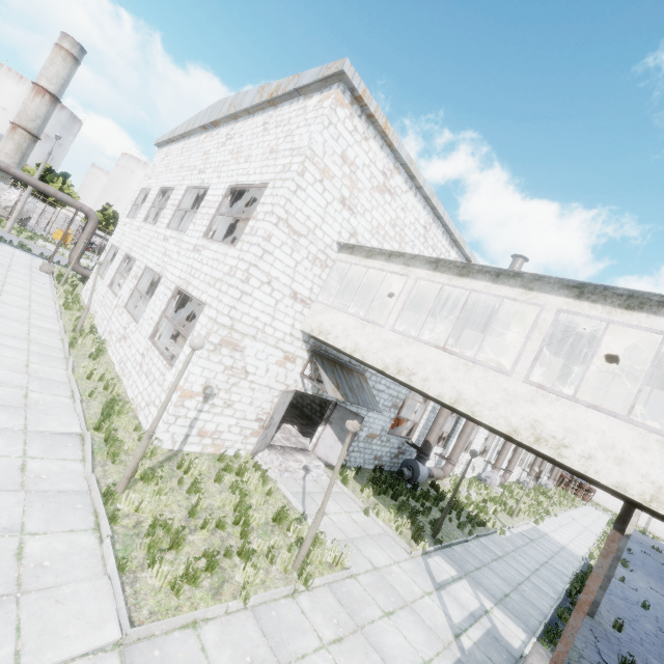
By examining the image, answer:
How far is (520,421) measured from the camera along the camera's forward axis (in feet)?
19.4

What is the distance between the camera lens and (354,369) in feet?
42.0

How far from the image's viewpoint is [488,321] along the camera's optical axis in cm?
1046

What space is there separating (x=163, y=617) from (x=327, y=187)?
9.93 m

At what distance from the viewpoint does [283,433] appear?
44.4ft

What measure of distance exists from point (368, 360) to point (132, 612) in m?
6.23

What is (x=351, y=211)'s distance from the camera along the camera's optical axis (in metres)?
10.5

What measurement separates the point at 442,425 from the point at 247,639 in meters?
13.7

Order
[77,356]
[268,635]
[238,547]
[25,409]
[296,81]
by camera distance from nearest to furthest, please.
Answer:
[268,635], [238,547], [25,409], [296,81], [77,356]

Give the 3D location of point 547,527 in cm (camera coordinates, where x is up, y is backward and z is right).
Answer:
(-1331, -2259, 1465)

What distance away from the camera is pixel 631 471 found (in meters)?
4.83

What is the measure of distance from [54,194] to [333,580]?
89.9 ft

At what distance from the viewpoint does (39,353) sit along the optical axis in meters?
10.7

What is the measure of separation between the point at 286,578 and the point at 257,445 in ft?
13.7

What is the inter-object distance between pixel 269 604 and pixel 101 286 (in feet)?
62.8

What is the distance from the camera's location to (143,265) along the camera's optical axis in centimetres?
1495

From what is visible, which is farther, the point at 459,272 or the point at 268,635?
the point at 459,272

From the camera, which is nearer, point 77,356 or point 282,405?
point 282,405

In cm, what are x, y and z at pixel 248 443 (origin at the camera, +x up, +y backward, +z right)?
(-359, -1070, -269)

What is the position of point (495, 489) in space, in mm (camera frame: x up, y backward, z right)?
(-12642, -26703, 13143)

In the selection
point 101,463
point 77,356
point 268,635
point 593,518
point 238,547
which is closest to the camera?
point 268,635

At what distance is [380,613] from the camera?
6.89 m
